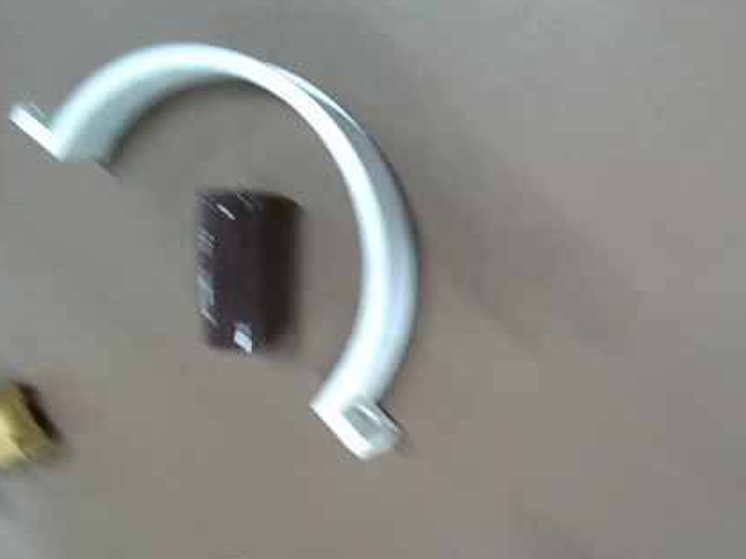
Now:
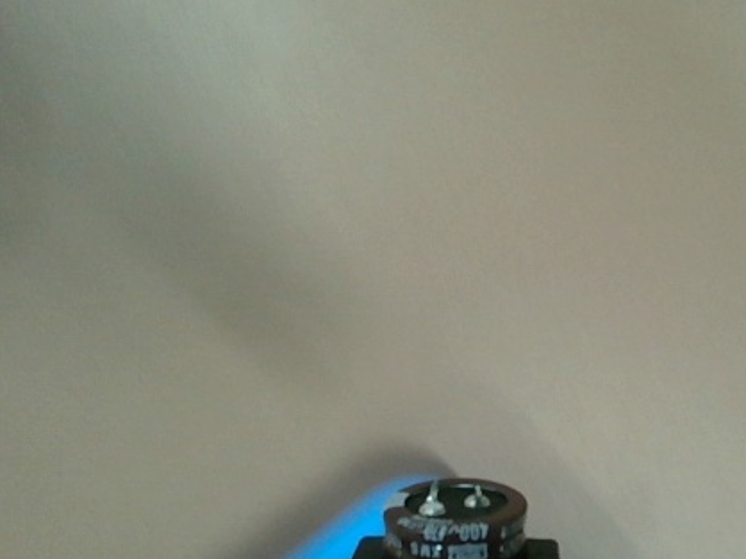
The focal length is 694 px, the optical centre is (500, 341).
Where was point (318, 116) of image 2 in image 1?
out of view
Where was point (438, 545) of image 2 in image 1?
moved
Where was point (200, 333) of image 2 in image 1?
[687, 506]
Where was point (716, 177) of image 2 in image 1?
out of view
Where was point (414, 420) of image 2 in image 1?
out of view
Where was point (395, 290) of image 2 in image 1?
out of view
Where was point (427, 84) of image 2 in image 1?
out of view
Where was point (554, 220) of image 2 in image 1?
out of view
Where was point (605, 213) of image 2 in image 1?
out of view
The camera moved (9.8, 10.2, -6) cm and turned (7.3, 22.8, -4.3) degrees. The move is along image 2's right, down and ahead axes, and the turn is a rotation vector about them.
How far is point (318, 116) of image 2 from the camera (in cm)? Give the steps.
In image 1: out of view, so can't triangulate
Depth ~ 31.8 cm
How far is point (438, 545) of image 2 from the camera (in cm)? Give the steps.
In image 1: it moved, so can't triangulate
Depth ~ 12.9 cm
